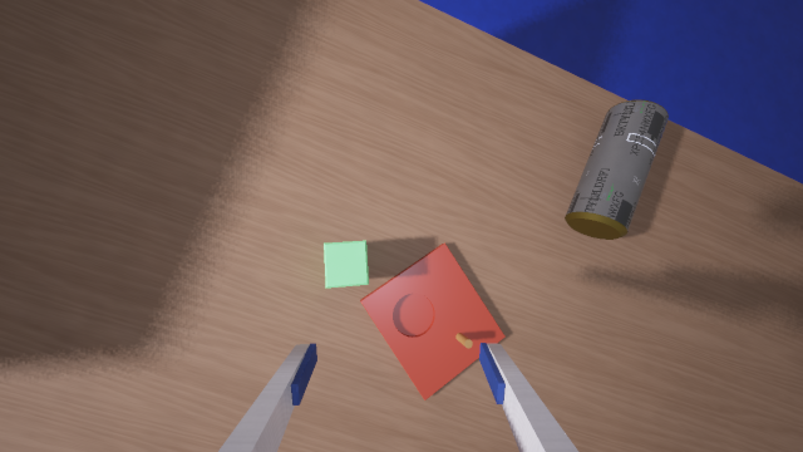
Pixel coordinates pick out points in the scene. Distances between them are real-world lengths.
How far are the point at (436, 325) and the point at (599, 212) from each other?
179 millimetres

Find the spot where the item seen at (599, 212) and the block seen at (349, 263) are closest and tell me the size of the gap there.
200 millimetres

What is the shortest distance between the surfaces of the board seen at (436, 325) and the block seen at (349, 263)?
13 millimetres

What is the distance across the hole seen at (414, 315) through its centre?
39 millimetres

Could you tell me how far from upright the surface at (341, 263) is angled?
90°

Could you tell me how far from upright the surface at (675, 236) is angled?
90°

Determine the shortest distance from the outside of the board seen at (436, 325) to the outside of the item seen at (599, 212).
117 millimetres

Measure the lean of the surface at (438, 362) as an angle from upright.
90°

